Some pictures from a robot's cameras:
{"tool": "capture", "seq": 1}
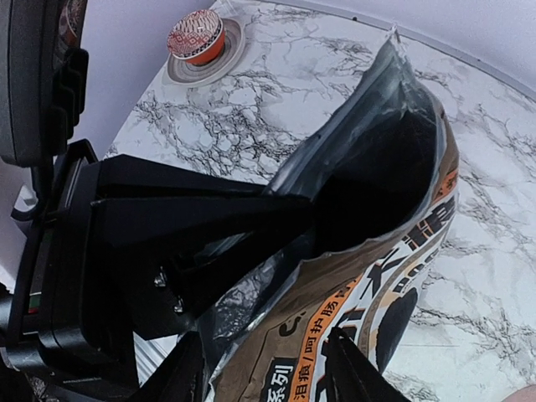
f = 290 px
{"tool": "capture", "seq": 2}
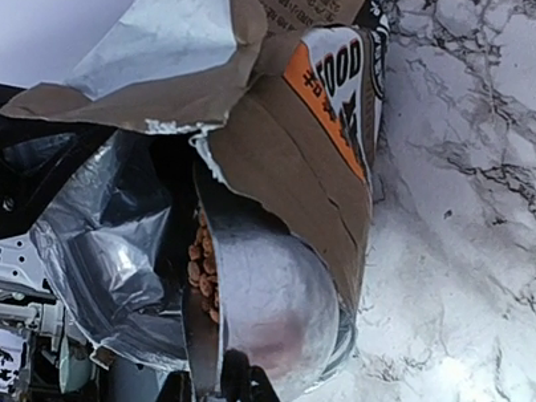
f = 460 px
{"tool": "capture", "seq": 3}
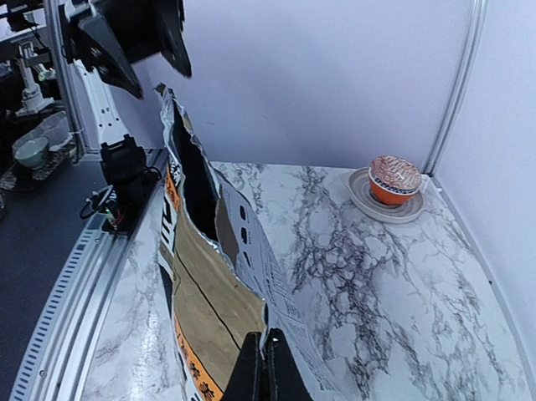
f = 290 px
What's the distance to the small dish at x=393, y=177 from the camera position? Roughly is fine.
~58 cm.

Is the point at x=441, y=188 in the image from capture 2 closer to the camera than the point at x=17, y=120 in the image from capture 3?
Yes.

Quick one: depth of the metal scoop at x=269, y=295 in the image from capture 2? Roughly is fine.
~11 cm.

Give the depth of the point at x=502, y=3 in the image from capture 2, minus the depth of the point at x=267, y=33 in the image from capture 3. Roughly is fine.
-36 cm.

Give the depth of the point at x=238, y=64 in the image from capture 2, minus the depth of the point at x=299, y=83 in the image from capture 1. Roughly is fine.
-34 cm.

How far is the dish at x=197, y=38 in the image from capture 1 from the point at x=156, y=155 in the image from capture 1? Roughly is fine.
~25 cm.

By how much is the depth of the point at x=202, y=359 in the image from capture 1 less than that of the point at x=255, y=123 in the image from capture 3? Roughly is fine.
62 cm.

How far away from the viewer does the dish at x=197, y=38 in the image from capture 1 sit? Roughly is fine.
~50 cm.

